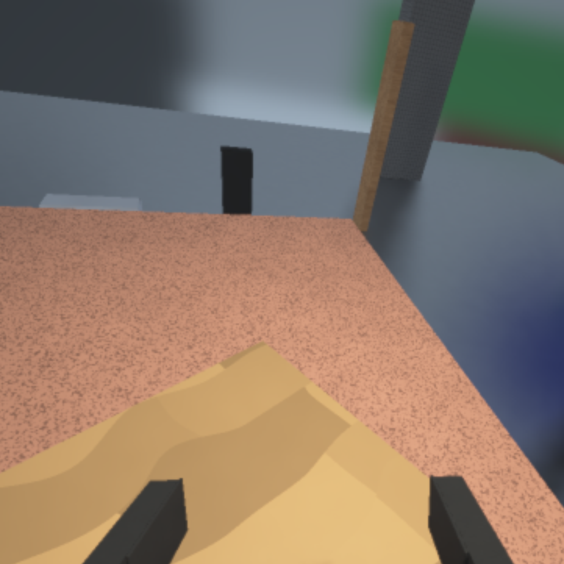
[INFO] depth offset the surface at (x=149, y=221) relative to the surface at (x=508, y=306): -1.089 m.
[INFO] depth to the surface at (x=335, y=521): 0.234 m.
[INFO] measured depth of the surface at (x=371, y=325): 0.423 m.
